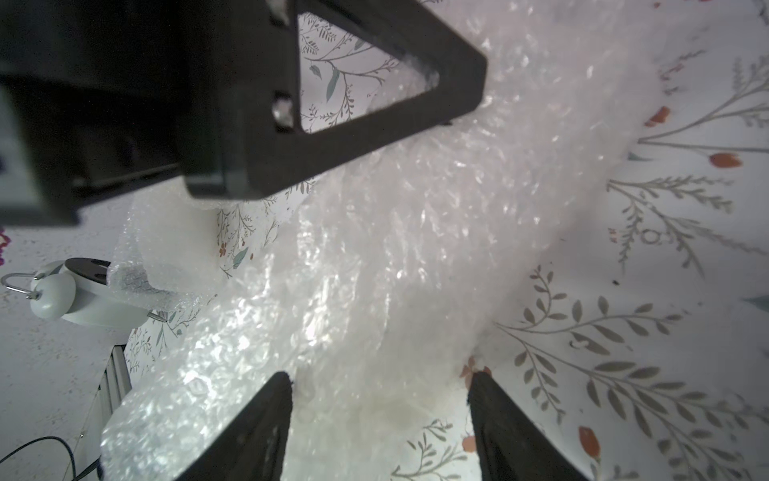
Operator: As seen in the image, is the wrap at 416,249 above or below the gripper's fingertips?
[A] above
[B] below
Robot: A
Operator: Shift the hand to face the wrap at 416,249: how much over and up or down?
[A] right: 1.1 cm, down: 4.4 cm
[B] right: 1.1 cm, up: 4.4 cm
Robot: B
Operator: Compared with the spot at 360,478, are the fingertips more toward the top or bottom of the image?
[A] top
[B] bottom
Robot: A
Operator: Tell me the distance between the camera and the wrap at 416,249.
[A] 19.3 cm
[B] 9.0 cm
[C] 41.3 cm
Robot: B
